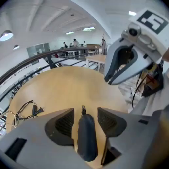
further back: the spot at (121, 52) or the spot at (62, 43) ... The spot at (62, 43)
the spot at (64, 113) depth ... 6.9 cm
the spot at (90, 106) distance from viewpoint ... 25.2 cm
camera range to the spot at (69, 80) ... 42.4 cm
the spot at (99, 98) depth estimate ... 28.9 cm
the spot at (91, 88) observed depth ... 35.7 cm
